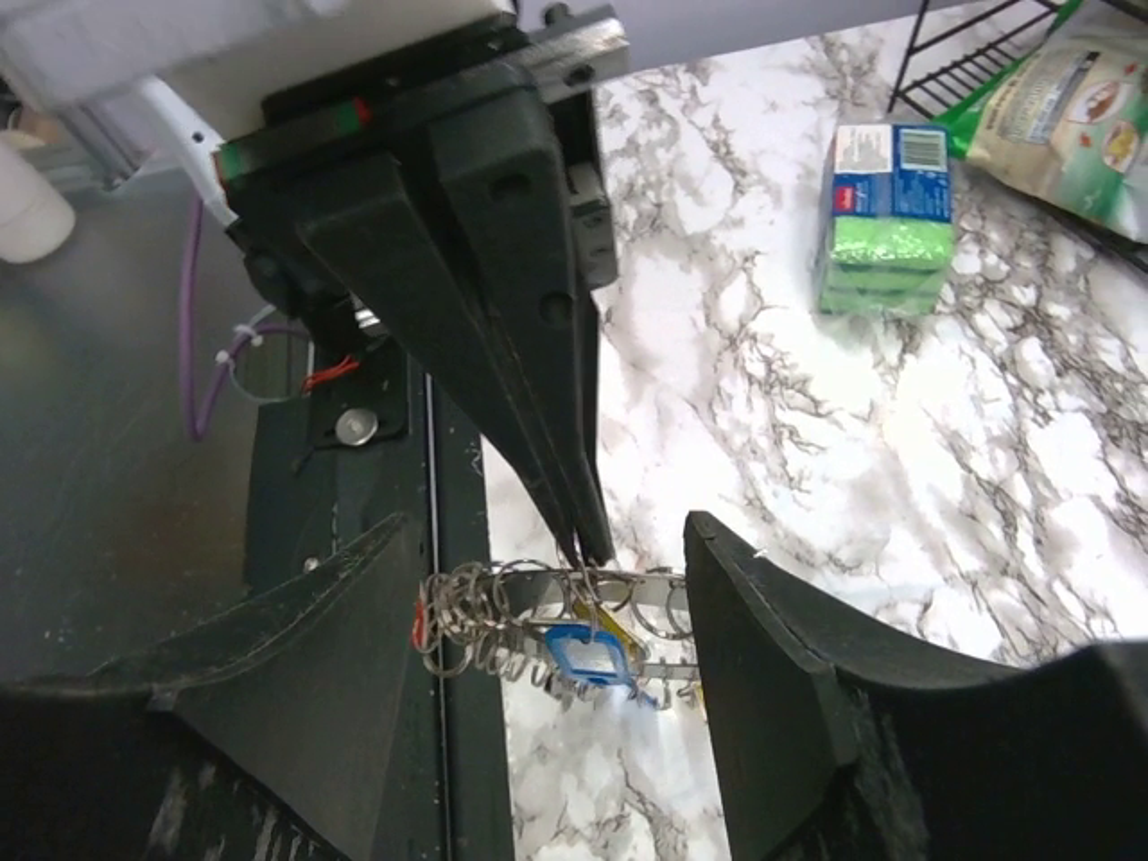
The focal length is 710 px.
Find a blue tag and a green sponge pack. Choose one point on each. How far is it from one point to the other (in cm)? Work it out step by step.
Blue tag: pixel (587, 659), depth ≈ 20.6 cm
Green sponge pack: pixel (890, 237), depth ≈ 44.0 cm
Difference across the image ≈ 27.0 cm
Depth difference = 44.0 − 20.6 = 23.4 cm
Total distance = √(difference across the image² + depth difference²) = √(27.0² + 23.4²) = 35.7 cm
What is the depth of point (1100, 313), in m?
0.466
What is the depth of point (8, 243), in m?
0.608
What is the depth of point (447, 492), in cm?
46.8
